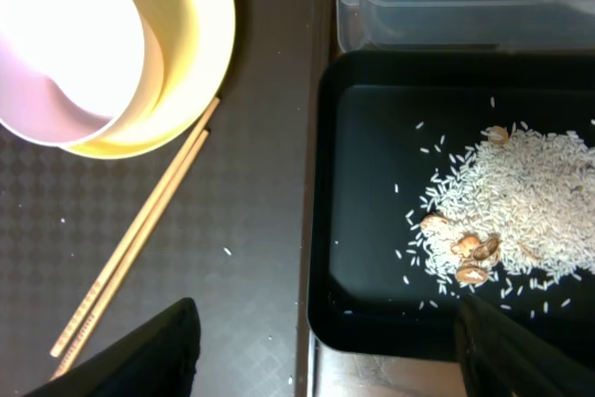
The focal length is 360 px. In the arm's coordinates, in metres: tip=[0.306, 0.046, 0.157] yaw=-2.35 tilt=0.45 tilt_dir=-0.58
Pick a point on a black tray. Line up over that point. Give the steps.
Black tray: pixel (386, 89)
Where the gripper would land: (343, 248)
Offset right in the picture ≈ 0.030 m
Offset up in the picture ≈ 0.114 m
Picture right, in the arm's axes = (cos(yaw), sin(yaw)) = (cos(-2.35), sin(-2.35)) = (-0.703, -0.711)
Picture up, in the arm's axes = (-sin(yaw), cos(yaw)) = (0.711, -0.703)
Move = offset right × picture right + offset up × picture up = 0.030 × (-0.703, -0.711) + 0.114 × (0.711, -0.703) = (0.060, -0.101) m
Goal = tip + move = (0.306, 0.046) + (0.060, -0.101) = (0.366, -0.055) m
Length of the move = √(0.060² + (-0.101)²) = 0.117 m
Lined up before moving (within 0.02 m)? 0.117 ≥ 0.02, so no
